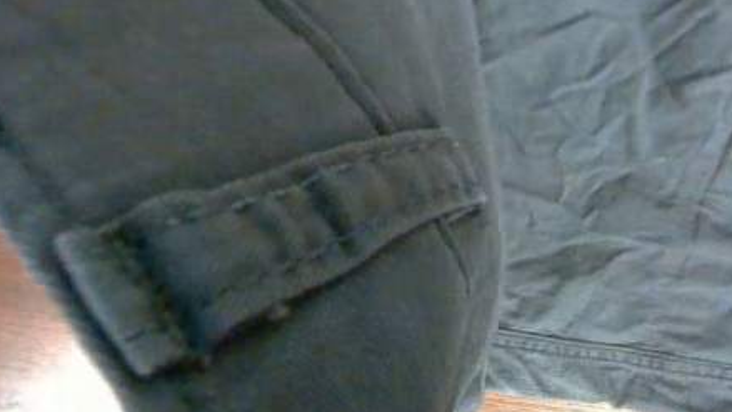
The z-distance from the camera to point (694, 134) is 0.287 metres.
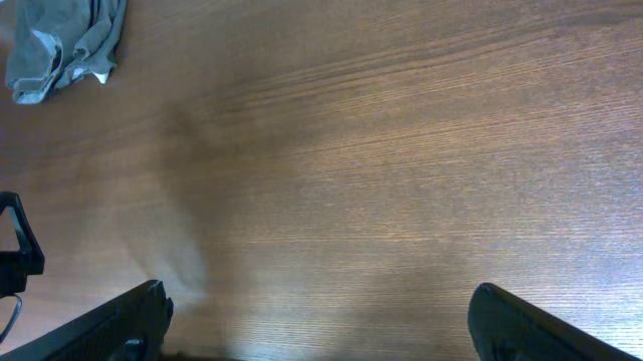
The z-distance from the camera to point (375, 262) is 0.345 metres.
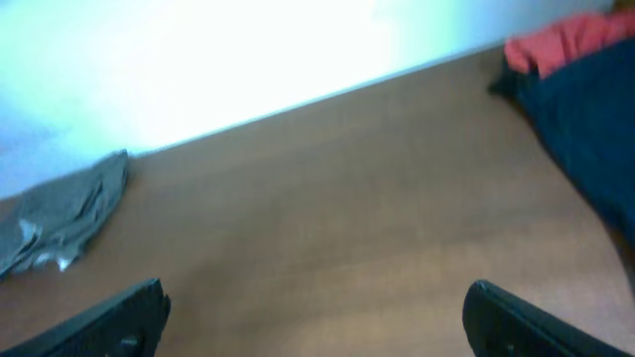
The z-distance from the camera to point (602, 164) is 0.375 metres.
